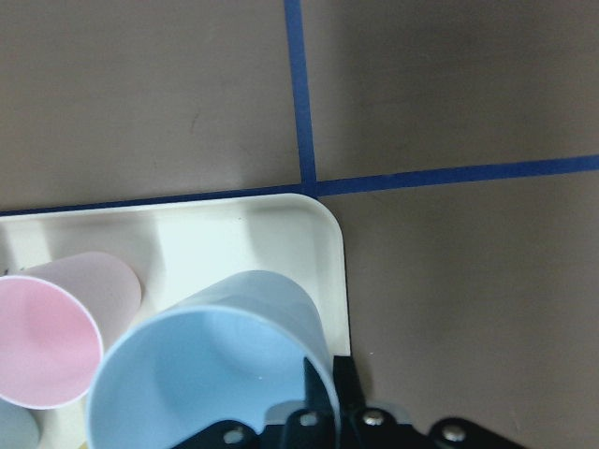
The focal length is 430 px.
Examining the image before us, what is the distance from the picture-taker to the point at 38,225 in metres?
0.316

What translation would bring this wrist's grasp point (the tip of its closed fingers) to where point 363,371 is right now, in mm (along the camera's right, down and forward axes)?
(37, 59, 186)

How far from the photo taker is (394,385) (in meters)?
0.349

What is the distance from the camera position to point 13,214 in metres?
0.317

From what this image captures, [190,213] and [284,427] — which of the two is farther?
[190,213]

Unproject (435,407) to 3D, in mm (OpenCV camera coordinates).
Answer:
(109, 147, 353)

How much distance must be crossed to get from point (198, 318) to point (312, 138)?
15.6cm

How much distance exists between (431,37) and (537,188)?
130 mm

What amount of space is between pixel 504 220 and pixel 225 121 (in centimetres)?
21.2

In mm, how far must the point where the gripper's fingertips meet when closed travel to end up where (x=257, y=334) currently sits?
62

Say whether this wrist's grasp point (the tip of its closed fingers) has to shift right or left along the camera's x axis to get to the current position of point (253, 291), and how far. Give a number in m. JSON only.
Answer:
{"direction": "left", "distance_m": 0.035}

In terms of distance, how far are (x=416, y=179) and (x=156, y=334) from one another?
0.210 metres

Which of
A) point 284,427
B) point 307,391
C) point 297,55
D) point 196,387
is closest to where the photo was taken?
point 284,427

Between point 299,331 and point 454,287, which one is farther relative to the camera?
point 454,287

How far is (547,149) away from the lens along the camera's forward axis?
0.993ft

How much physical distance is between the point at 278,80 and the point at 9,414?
0.313 m

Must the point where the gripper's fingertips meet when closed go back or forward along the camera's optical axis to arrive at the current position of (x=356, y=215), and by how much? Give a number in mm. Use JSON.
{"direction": "forward", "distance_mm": 155}

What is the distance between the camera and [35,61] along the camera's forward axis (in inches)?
11.46

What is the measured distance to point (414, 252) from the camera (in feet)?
1.053

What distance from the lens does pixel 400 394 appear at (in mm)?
351

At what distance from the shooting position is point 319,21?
0.934 feet

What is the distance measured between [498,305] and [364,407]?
24.9 cm

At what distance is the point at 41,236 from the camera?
318 mm

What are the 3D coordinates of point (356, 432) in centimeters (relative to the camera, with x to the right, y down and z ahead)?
(1.4, 5.2, 10.9)

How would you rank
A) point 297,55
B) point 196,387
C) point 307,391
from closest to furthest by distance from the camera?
point 307,391 → point 196,387 → point 297,55

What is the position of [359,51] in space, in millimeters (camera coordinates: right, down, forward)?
(39, -116, 289)
